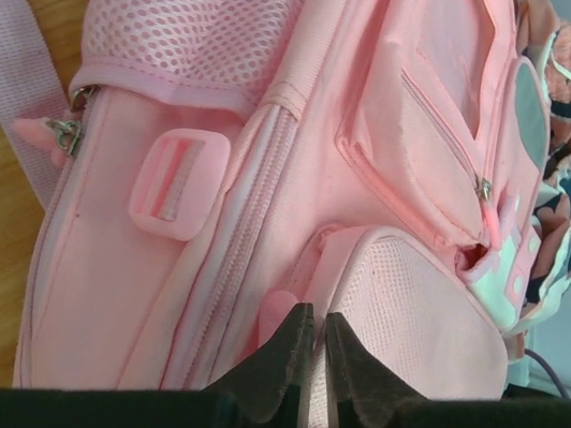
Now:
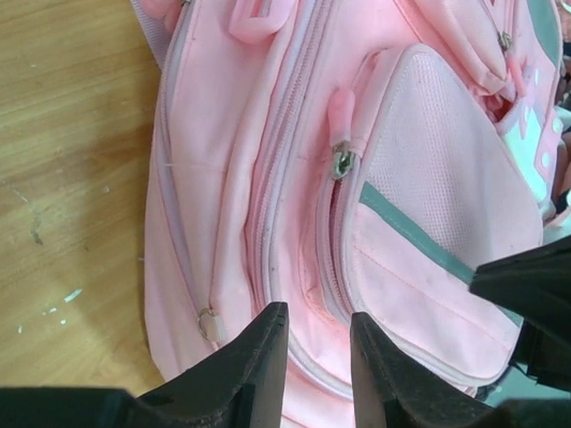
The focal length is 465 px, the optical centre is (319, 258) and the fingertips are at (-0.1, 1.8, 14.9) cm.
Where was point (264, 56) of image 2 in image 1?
[173, 261]
